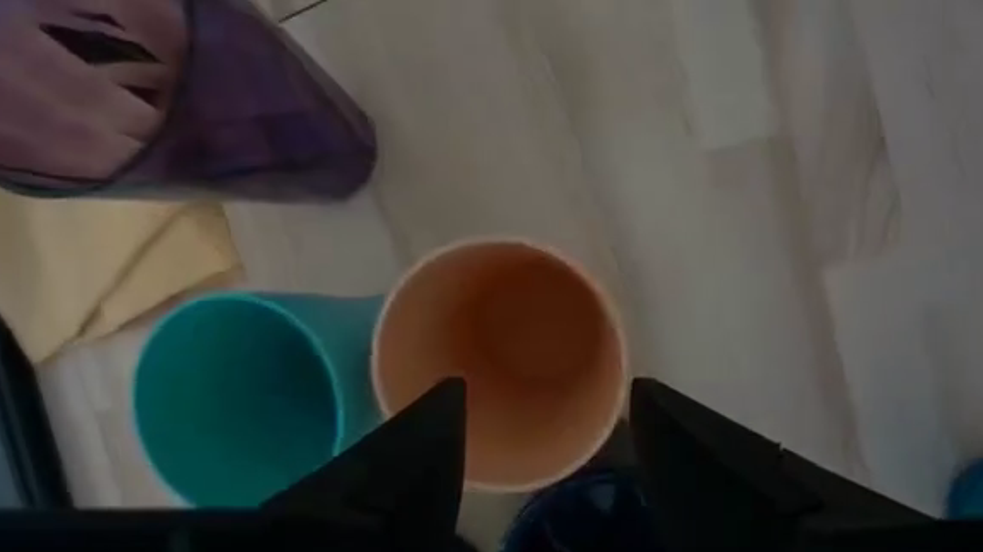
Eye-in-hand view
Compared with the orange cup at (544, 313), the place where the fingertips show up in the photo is lower.
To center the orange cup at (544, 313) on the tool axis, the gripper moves 1 cm to the right and 4 cm down.
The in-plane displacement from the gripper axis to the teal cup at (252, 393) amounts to 12 cm to the left and 5 cm down.
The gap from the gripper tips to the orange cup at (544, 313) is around 17 cm.
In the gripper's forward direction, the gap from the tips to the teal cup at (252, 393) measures 11 cm.
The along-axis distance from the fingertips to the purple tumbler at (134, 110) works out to 12 cm.
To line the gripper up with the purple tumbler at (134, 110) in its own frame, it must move 6 cm up.
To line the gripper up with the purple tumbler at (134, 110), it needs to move 15 cm to the left.
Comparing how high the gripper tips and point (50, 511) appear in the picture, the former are higher.
